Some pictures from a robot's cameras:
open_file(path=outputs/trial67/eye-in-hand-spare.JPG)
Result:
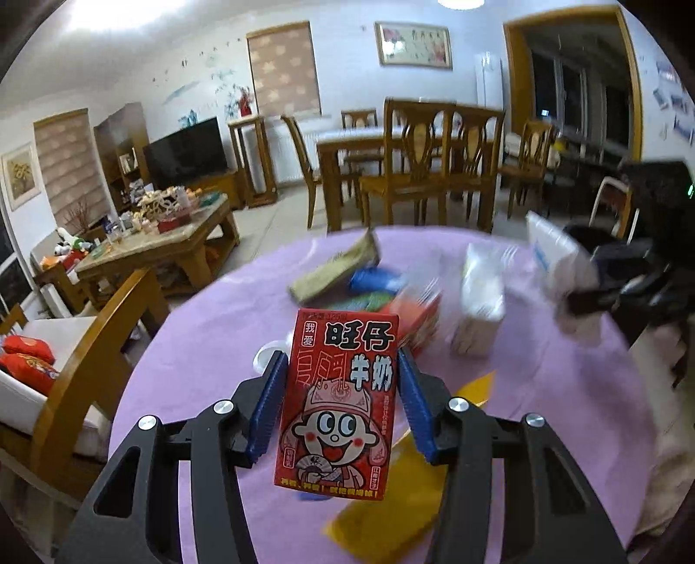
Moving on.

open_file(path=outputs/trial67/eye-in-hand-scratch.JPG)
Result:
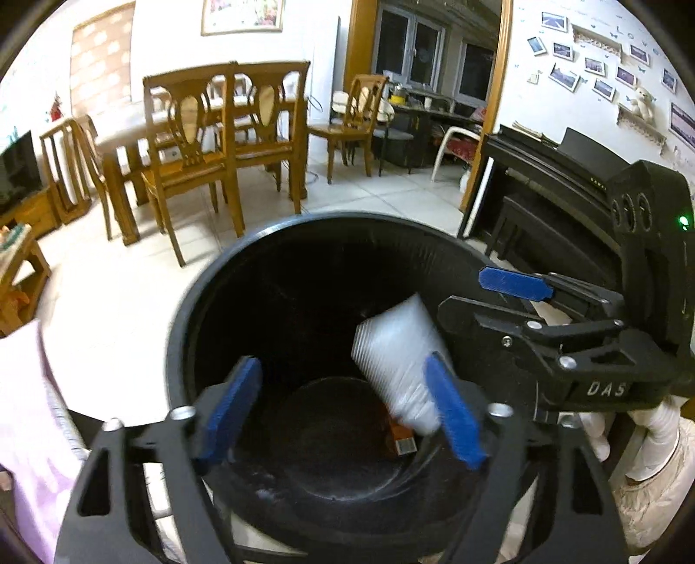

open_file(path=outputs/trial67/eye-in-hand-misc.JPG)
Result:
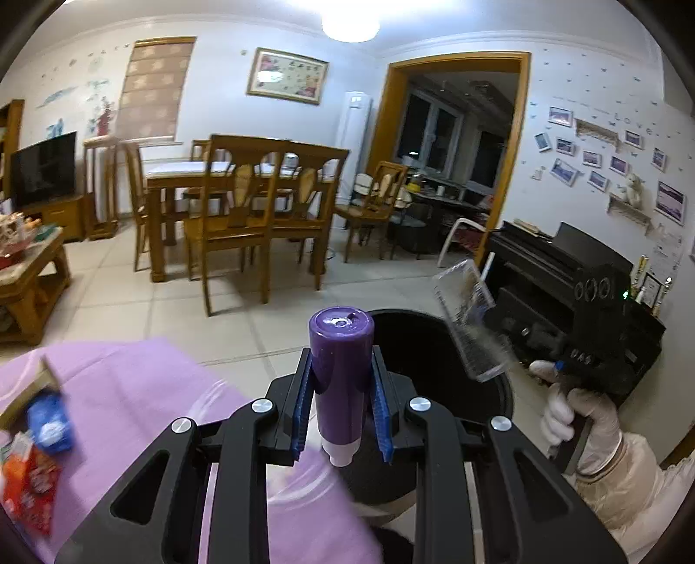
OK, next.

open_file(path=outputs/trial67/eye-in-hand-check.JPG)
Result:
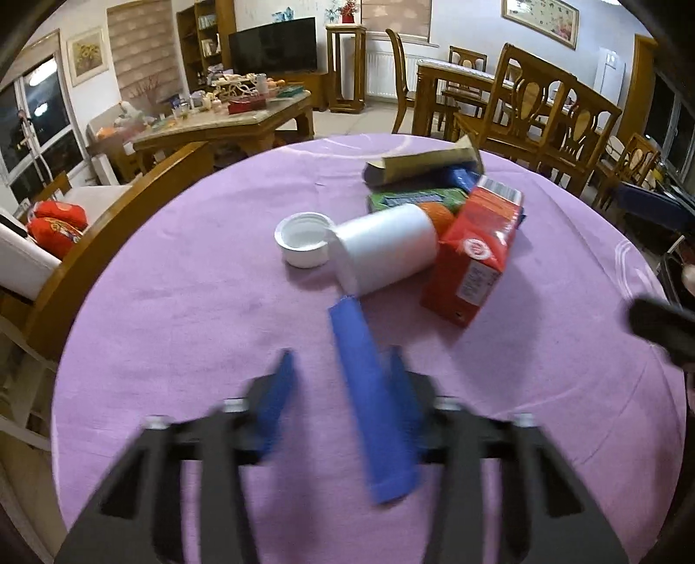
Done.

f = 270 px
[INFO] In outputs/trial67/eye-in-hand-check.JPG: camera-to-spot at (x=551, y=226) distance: 7.3 inches
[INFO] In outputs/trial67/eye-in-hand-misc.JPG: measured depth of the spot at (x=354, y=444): 4.7 inches
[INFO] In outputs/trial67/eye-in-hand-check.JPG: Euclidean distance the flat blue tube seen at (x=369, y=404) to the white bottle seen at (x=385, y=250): 2.7 inches
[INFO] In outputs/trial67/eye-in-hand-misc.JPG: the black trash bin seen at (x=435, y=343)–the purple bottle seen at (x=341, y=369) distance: 14.8 inches
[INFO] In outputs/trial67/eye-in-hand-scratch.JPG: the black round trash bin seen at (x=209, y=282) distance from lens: 6.8 inches
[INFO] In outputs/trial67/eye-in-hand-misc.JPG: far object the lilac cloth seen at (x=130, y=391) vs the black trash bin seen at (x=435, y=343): The black trash bin
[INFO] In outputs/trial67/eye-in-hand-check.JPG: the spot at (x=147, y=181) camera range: 22.9 inches
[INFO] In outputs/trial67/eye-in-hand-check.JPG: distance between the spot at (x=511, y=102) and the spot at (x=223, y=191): 54.9 inches
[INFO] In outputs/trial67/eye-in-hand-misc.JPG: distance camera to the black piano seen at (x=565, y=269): 39.7 inches
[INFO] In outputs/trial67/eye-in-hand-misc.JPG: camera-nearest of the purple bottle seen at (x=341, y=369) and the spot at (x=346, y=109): The purple bottle seen at (x=341, y=369)
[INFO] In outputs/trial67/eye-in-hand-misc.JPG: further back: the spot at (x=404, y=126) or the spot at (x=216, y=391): The spot at (x=404, y=126)
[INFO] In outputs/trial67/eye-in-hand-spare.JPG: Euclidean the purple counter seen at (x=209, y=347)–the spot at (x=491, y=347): 11.0 inches
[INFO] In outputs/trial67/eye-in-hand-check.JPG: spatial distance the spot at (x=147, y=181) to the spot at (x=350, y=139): 26.4 inches
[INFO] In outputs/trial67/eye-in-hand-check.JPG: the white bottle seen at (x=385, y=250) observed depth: 4.8 inches
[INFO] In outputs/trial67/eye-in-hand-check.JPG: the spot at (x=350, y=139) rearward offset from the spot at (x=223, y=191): 2.1 inches
